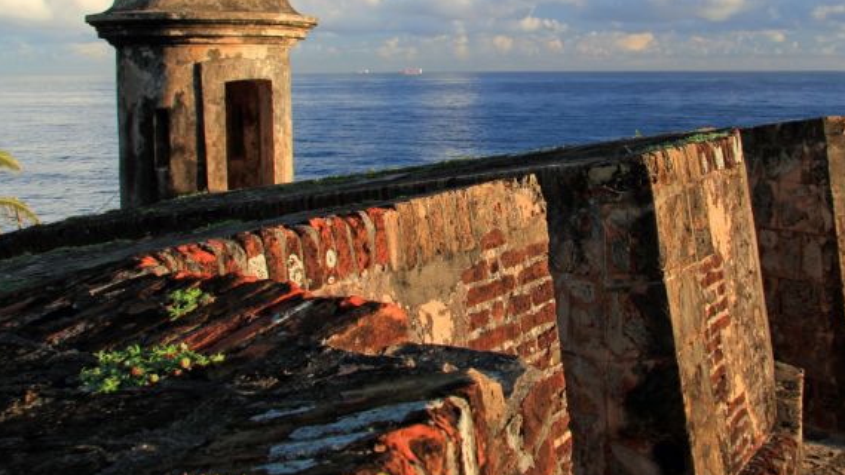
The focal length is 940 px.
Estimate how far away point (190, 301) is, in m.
2.623
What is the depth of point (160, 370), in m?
2.209
